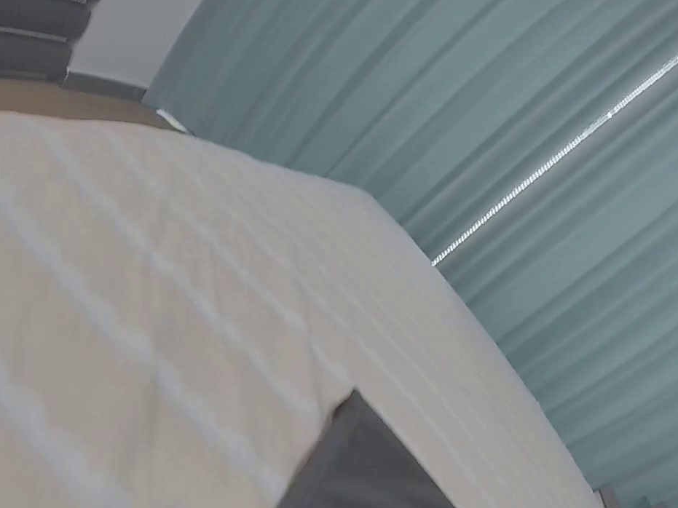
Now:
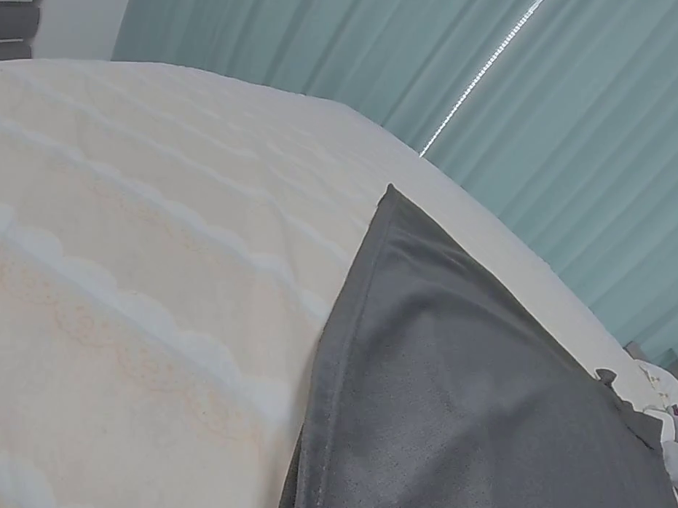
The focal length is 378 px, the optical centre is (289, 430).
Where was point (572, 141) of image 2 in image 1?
[593, 276]
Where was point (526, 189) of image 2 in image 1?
[534, 316]
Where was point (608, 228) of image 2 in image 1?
[609, 371]
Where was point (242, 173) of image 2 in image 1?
[93, 412]
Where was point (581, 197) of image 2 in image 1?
[588, 335]
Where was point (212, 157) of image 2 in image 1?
[55, 371]
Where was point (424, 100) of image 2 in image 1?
[451, 202]
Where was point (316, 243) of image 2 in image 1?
out of view
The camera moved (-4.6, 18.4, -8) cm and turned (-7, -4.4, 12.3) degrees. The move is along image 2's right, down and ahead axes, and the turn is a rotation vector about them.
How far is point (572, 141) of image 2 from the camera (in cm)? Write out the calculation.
Match in image 1: (593, 276)
Lens distortion: too large to triangulate
Depth ≈ 100.3 cm
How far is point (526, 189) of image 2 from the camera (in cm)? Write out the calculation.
Match in image 1: (534, 316)
Lens distortion: too large to triangulate
Depth ≈ 119.6 cm
